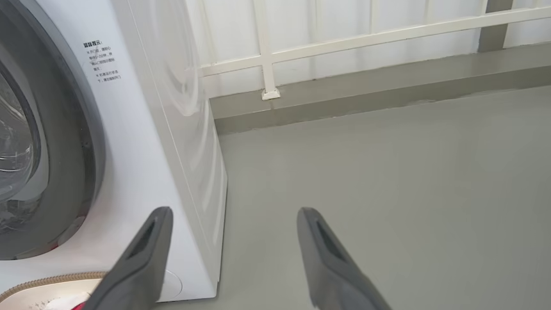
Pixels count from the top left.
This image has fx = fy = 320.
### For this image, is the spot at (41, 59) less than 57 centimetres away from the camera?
Yes

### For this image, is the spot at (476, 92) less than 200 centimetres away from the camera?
Yes

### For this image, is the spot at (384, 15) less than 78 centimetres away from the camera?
No

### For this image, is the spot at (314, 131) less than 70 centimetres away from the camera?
No

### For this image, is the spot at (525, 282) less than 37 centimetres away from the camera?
No

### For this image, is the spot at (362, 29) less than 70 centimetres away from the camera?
No

